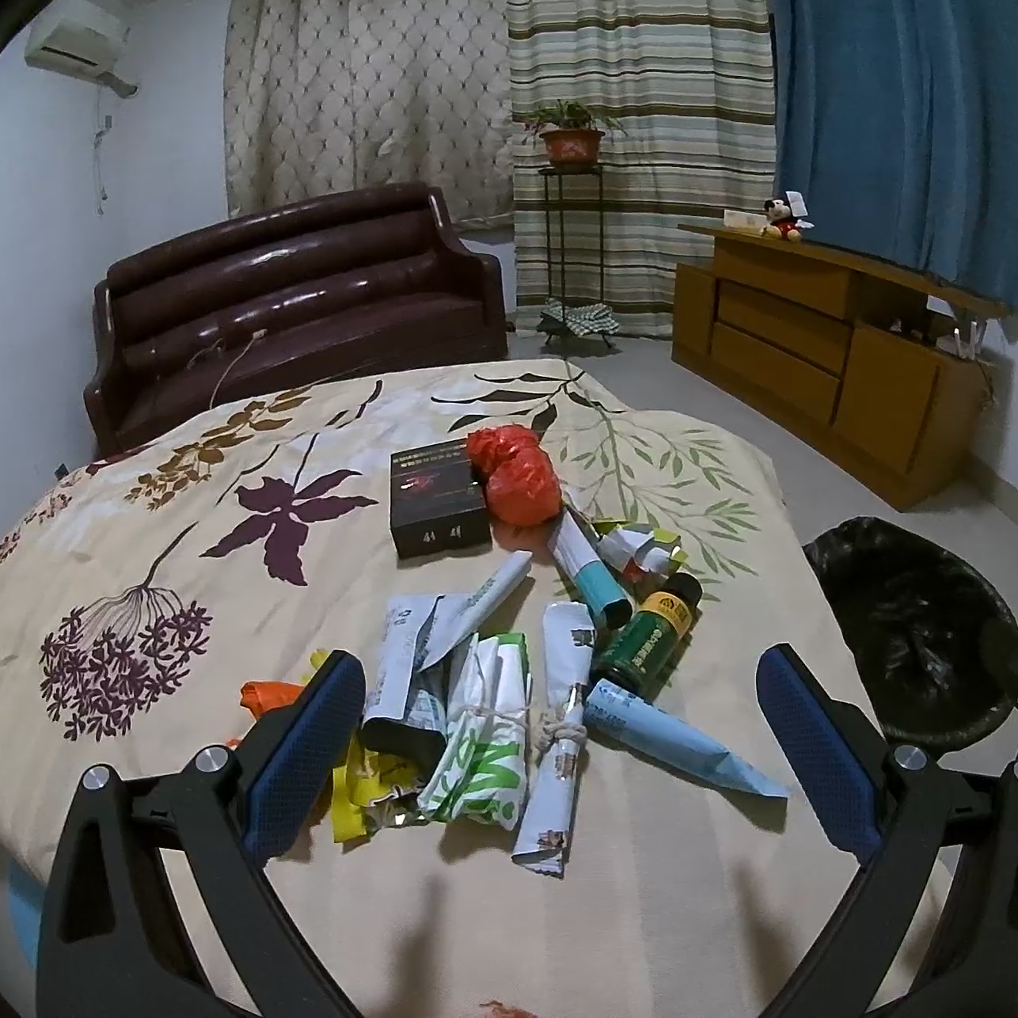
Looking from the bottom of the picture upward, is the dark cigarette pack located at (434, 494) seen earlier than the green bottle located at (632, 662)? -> no
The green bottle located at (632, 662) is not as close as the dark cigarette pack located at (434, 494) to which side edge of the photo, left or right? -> left
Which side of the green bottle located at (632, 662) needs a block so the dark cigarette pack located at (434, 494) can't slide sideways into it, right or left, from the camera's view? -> left
